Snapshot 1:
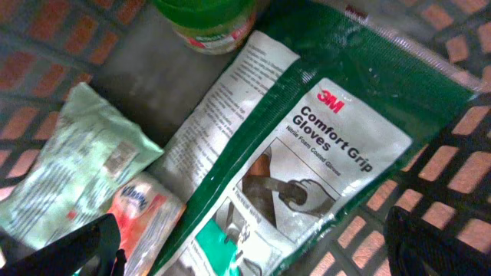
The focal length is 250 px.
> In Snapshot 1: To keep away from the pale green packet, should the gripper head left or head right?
Right.
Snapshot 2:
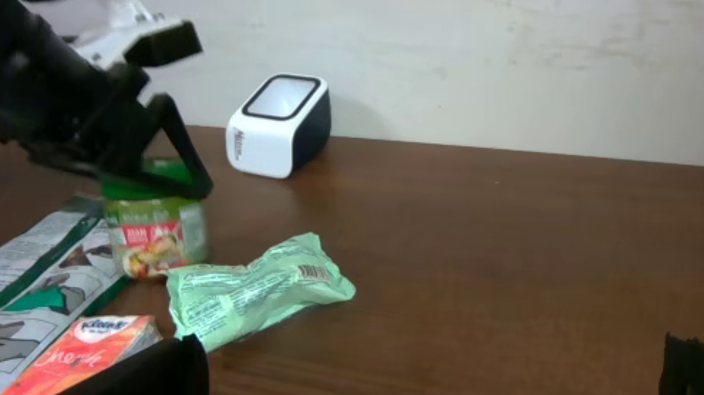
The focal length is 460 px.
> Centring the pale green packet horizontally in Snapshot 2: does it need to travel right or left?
Right.
